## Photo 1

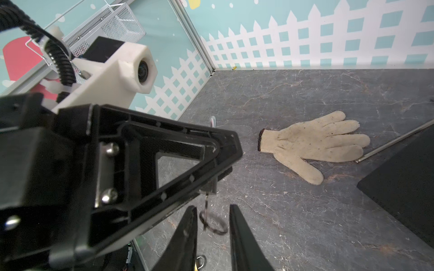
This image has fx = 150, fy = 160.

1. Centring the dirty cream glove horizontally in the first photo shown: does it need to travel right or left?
Left
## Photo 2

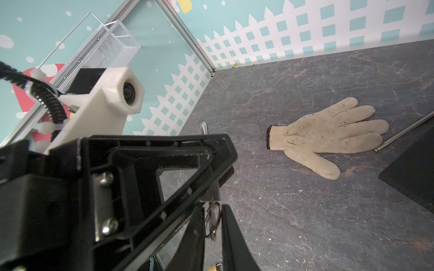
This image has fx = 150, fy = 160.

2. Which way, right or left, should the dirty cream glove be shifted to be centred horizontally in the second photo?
Left
